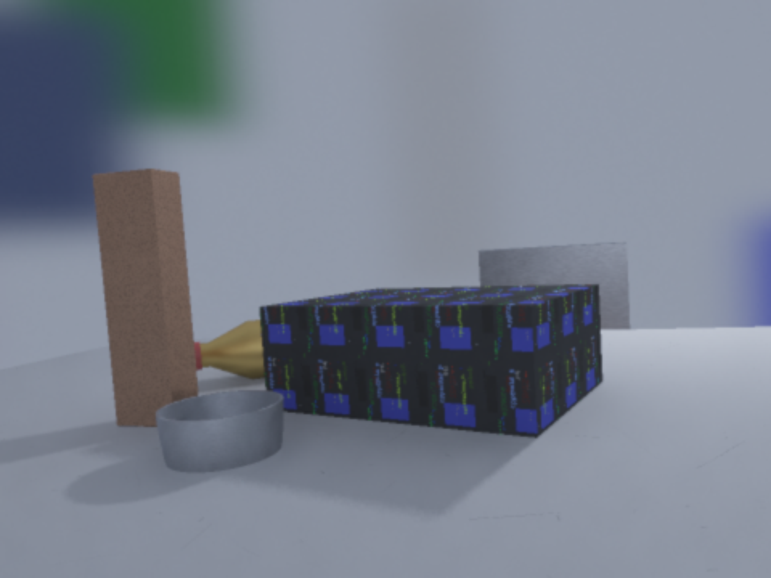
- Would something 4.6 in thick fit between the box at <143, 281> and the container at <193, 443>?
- no
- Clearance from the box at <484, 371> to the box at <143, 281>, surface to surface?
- 2.2 in
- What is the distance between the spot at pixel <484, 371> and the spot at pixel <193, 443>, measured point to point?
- 7.5 in
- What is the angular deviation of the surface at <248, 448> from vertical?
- 7°
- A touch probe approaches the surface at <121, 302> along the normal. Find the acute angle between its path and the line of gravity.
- 90°
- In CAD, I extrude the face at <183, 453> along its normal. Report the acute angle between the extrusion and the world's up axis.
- 83°
